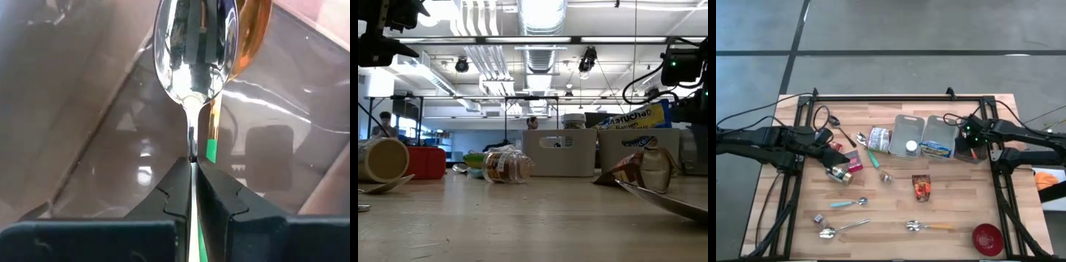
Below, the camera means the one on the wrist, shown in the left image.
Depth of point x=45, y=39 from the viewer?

128 mm

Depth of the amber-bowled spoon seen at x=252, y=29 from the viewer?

112 mm

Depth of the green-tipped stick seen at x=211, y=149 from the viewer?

127 mm

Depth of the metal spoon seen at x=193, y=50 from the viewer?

99 mm

